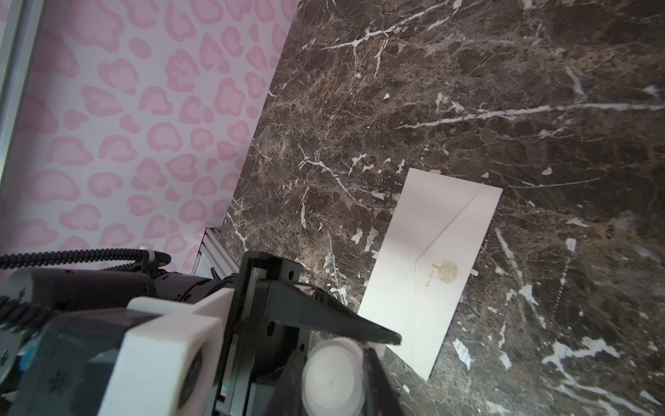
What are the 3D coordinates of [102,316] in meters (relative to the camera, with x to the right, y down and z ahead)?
(-0.077, 0.034, 0.079)

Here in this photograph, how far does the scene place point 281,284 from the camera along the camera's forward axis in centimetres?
14.2

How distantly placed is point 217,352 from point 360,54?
18.42 inches

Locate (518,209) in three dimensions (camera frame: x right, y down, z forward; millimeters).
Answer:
(196, 1, 243)

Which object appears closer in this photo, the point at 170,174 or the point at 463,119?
the point at 463,119

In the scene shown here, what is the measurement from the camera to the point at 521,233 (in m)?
0.238

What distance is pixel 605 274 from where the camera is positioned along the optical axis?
19.8 centimetres

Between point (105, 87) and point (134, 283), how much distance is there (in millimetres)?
528

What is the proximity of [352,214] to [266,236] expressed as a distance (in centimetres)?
22.5

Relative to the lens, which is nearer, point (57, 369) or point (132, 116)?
point (57, 369)

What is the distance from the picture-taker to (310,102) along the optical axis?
19.28 inches

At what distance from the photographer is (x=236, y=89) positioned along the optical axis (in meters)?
0.636

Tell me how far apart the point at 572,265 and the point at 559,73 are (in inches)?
7.16

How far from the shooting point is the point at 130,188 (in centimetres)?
55.2

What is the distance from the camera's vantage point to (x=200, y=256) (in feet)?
2.299

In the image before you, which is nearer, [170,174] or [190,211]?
[170,174]

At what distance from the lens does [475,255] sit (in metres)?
0.259

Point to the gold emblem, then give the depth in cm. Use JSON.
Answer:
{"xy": [446, 270], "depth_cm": 27.4}
